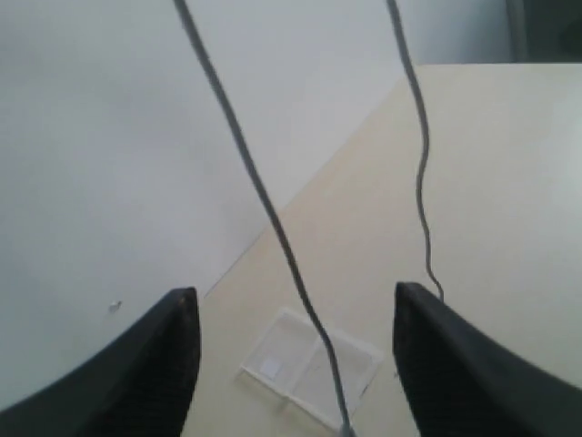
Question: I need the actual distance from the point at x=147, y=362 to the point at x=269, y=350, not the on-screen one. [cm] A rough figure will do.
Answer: 63 cm

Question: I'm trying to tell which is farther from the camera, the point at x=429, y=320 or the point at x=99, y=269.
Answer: the point at x=99, y=269

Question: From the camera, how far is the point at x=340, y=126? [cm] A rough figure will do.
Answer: 100 cm

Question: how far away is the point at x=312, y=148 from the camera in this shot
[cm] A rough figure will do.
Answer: 95 cm

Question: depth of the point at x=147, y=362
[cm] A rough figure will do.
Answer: 8 cm

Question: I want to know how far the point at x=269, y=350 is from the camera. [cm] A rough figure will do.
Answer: 68 cm

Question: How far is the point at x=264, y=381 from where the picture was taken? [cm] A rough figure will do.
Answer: 65 cm

